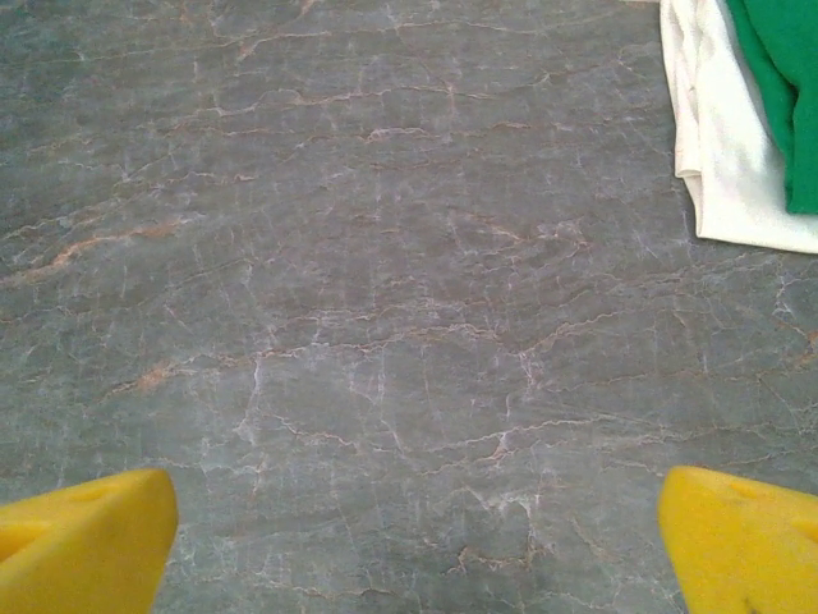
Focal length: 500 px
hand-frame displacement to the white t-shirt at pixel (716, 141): Right by 180 millimetres, up by 30 millimetres, forward by 239 millimetres
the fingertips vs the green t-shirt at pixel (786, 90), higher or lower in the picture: Lower
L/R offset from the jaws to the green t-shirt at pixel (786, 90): Right by 213 millimetres
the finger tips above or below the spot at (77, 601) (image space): Above
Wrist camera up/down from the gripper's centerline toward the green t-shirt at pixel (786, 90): Up
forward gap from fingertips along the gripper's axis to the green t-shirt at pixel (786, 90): 240 millimetres
